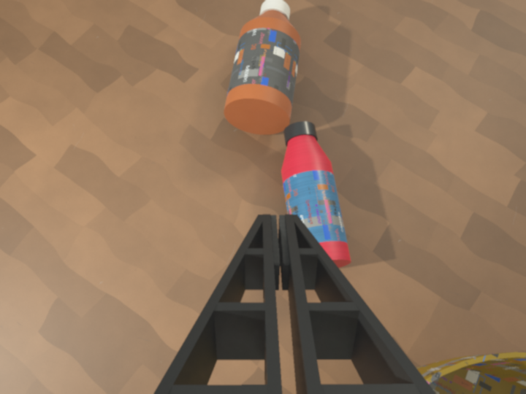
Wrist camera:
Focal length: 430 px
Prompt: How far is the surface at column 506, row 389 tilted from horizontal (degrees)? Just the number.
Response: 0

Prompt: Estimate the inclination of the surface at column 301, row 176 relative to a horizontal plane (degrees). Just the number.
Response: 25

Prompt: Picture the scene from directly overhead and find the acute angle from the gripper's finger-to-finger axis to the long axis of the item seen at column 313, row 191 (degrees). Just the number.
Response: 83

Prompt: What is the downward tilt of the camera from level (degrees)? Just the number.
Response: 69

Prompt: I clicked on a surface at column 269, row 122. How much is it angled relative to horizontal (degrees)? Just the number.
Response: 90

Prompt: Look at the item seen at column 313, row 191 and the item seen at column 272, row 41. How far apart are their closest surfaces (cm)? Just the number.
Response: 0.4

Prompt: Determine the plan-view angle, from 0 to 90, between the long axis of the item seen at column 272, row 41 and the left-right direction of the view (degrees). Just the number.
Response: 82

